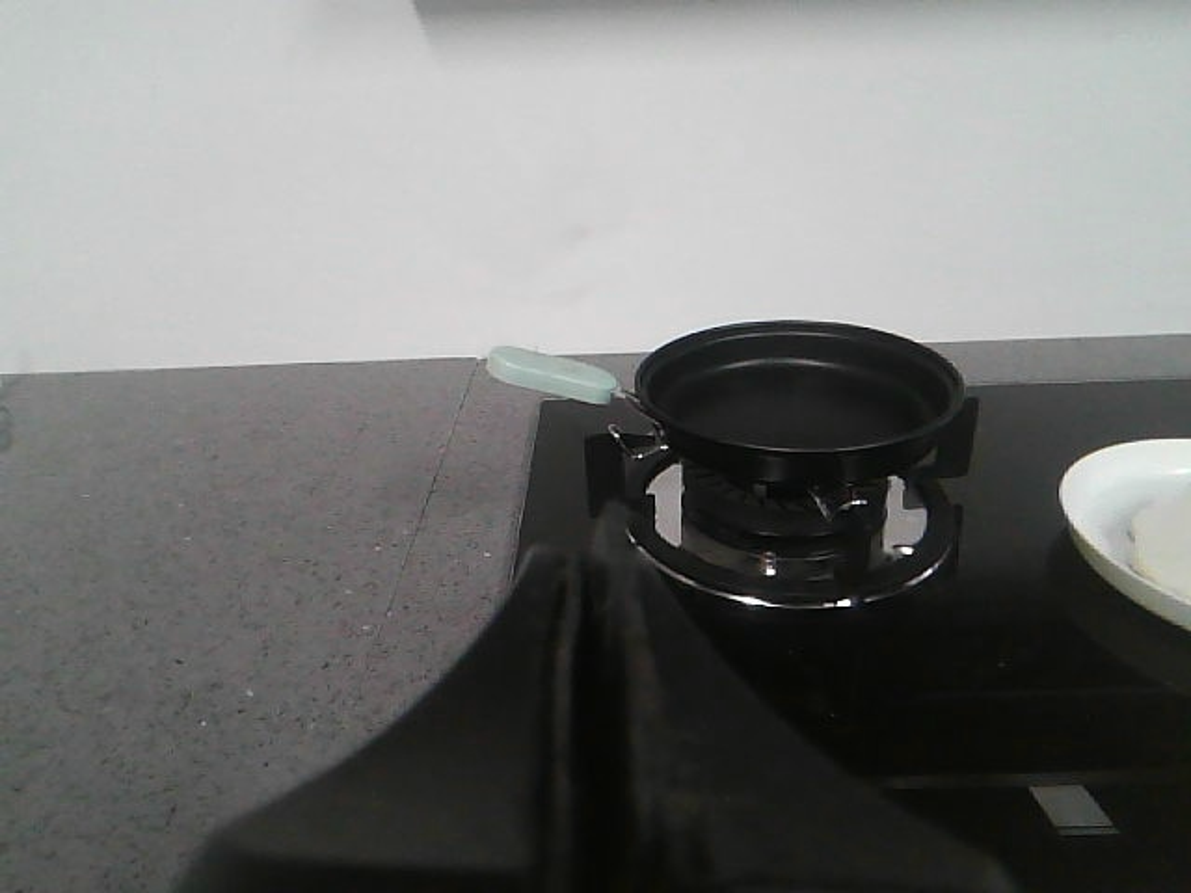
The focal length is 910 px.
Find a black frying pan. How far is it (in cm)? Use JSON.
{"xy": [763, 400], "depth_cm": 52.8}
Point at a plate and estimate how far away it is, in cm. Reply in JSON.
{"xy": [1119, 479], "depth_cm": 51.1}
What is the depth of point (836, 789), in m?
0.066
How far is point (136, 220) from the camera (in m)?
0.725
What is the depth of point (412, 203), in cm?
71.9
